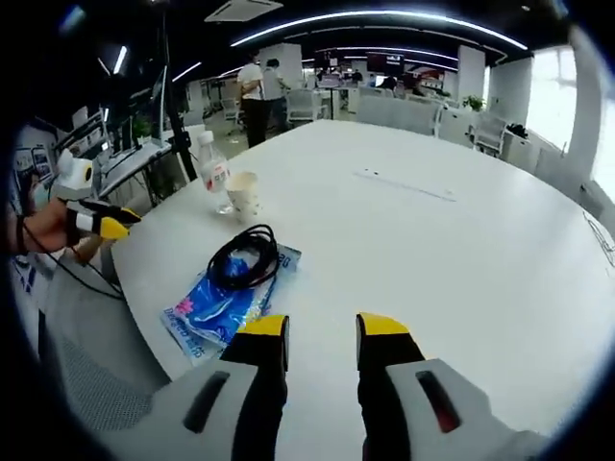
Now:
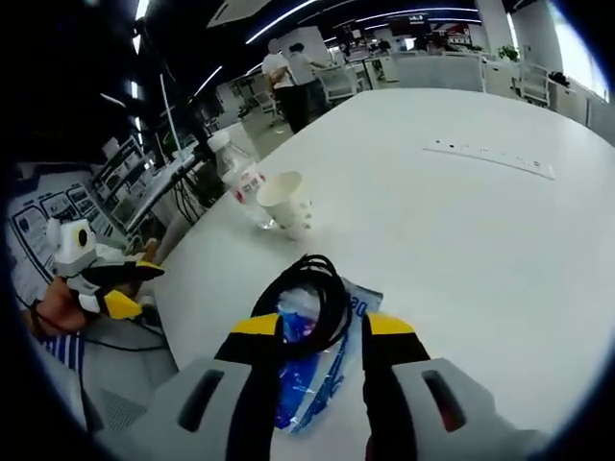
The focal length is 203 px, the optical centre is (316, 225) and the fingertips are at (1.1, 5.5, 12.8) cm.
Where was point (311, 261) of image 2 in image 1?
[257, 230]
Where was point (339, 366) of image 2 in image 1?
[268, 299]
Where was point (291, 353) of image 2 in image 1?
[229, 286]
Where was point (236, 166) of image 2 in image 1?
[213, 160]
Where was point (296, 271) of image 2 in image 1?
[245, 236]
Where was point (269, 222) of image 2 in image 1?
[226, 207]
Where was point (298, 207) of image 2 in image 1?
[252, 197]
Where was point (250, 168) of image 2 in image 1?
[222, 163]
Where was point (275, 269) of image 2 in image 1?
[227, 237]
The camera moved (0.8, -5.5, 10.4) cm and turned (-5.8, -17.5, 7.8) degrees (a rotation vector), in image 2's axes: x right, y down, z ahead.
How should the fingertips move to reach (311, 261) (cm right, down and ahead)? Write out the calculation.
In image 1: (257, 230)
Lens distortion: small
Corrected for the turn = (257, 230) rotated by (5.8, 17.5, -7.8) degrees = (320, 213)
Disparity in y = 213 - 261 = -48 px
Pixels from centre = 213 - 225 = -12 px
Depth = (focal length · move down - pixels from centre · move ahead) / disparity = (203 · (-5.5) - (-12) · 10.4) / (-48) = (-1116.5 - (-124.8)) / (-48) = -991.7 / (-48) = 20.7 cm
Right of the camera = (x - centre x) · depth / focal length = (311 - 316) · 20.7 / 203 = -0.5 cm
Down from the camera = (y - centre y) · depth / focal length = (261 - 225) · 20.7 / 203 = 3.7 cm
Offset = (right, down, depth) - fingertips = (-0.5, 3.7, 20.7) - (1.1, 5.5, 12.8) = (-1.6, -1.8, 7.9) cm
Between the fingers? no
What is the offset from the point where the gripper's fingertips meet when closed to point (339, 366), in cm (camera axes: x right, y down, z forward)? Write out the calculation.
In image 1: (268, 299)
Lens distortion: too large to triangulate
Depth by eye ≈ 14.8 cm
Right of the camera ≈ 2.0 cm
Down from the camera ≈ 12.6 cm
Offset = (right, down, depth) - fingertips = (2.0, 12.6, 14.8) - (1.1, 5.5, 12.8) = (0.9, 7.1, 2.0) cm
Between the fingers? no
